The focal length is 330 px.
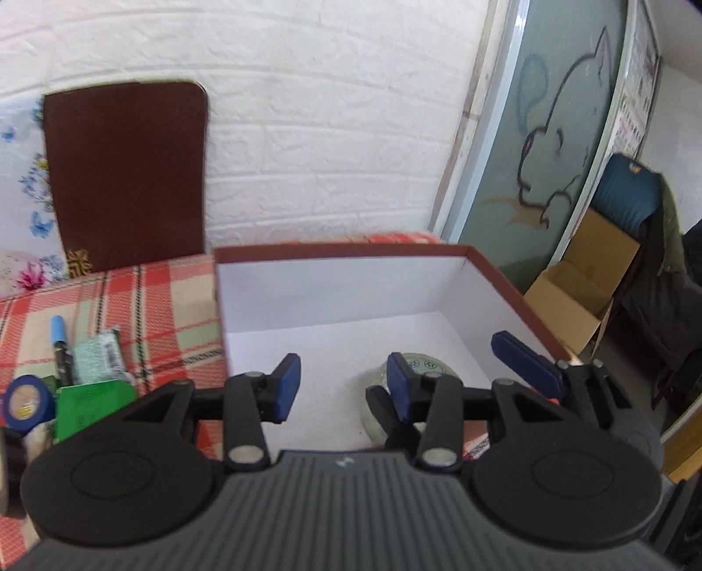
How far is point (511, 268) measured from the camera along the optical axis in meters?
1.070

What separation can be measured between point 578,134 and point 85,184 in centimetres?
132.5

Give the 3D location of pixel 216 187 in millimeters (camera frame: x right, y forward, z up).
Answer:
(-175, 417, 135)

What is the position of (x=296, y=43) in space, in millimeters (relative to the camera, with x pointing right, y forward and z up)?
(-63, 351, 324)

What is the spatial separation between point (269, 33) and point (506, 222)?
0.802 metres

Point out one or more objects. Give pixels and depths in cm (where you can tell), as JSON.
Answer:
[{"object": "blue-capped marker", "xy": [59, 346]}, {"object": "green card", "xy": [94, 402], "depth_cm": 19.8}, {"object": "plaid tabletop", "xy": [166, 307], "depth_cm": 32.6}, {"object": "open box", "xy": [342, 286], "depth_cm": 32.4}, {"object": "blue tape roll", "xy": [26, 402]}]

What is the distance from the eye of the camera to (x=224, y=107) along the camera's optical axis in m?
0.357

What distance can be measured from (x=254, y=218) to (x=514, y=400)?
1.508 ft

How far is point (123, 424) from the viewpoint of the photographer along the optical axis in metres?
0.061

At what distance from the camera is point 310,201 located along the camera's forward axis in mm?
519

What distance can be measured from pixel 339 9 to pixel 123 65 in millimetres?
296

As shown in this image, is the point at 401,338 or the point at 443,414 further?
the point at 401,338

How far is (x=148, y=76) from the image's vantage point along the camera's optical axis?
27.5cm

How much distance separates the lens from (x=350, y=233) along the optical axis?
1.973 ft

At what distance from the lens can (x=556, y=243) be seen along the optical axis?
1223 mm

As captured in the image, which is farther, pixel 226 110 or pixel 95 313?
pixel 226 110

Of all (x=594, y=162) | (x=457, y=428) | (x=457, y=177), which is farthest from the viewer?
(x=594, y=162)

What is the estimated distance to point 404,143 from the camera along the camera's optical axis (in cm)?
54.1
